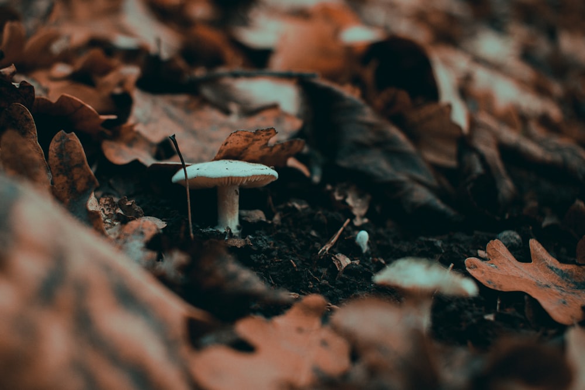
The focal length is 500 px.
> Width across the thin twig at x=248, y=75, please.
0.1 in
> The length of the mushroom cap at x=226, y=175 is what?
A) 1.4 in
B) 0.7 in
A) 1.4 in
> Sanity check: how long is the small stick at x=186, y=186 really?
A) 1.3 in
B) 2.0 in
A) 1.3 in
